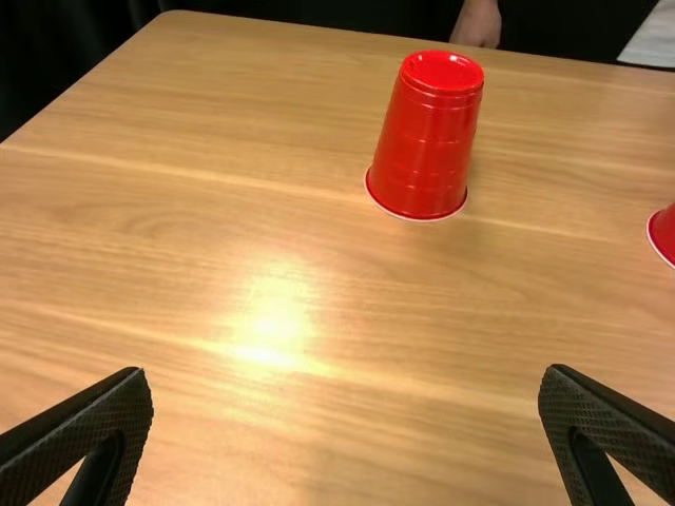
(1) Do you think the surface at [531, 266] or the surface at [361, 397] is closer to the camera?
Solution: The surface at [361, 397]
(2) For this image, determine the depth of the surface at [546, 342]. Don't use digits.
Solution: Twenty-nine centimetres
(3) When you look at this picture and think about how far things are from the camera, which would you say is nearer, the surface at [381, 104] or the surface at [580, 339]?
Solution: The surface at [580, 339]
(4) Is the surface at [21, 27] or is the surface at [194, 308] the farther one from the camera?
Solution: The surface at [21, 27]
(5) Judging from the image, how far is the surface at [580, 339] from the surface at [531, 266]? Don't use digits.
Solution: Seven centimetres
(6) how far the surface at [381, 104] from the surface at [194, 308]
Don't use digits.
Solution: Thirty-one centimetres
